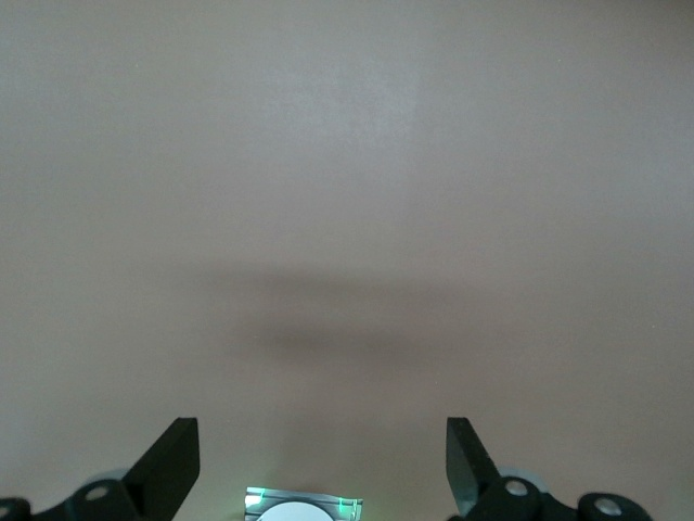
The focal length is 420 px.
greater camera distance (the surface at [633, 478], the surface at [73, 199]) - The surface at [633, 478]
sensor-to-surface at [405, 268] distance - 0.622 m
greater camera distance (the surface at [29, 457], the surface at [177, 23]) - The surface at [29, 457]
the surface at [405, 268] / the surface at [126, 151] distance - 0.429 m
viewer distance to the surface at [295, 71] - 0.563 m
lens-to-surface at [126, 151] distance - 0.584 m
